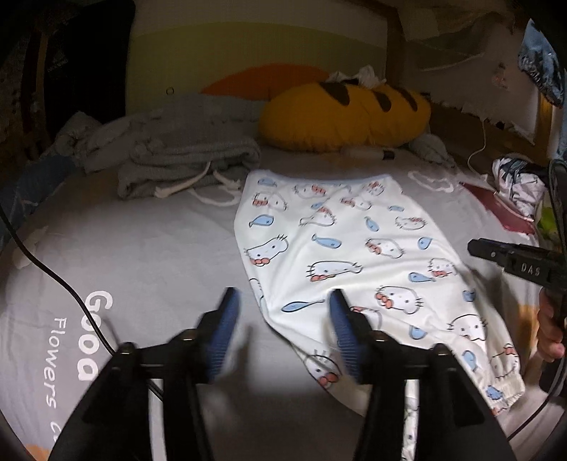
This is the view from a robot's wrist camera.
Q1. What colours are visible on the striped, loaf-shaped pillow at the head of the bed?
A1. Yellow-orange with dark brown stripes

Q2. Assess if point column 241, row 148 is at a larger distance from the camera than the grey bed sheet at column 140, row 247. Answer in JSON.
A2. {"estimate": true}

Q3. nearer the camera? the yellow bread-shaped pillow at column 344, row 119 or the white cartoon-print pants at column 340, row 254
Answer in JSON.
A3. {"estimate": "white cartoon-print pants"}

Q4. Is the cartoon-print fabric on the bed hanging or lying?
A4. Lying

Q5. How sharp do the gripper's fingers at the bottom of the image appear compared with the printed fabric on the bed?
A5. The gripper's fingers appear blurred, whereas the printed fabric is noticeably sharper.

